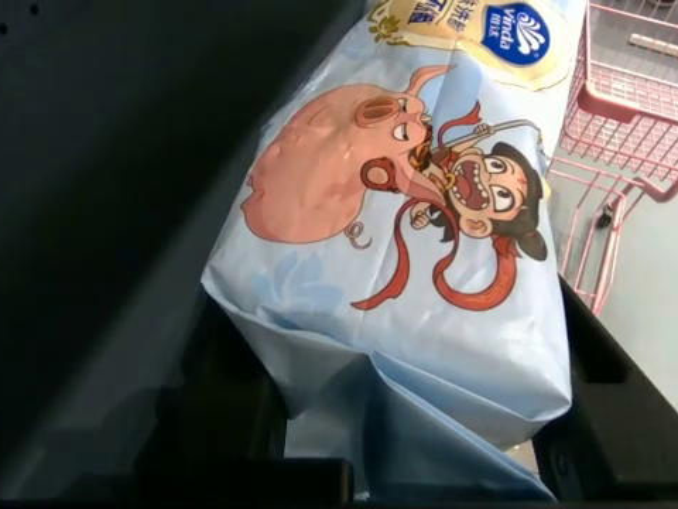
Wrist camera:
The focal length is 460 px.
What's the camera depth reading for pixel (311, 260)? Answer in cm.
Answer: Depth: 9.4 centimetres.
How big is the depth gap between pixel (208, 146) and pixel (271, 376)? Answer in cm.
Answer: About 16.3 centimetres further away.
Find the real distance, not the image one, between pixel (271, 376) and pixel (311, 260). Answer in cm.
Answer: roughly 2.5 centimetres
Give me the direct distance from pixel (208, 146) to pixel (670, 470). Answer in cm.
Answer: Close to 24.1 centimetres.
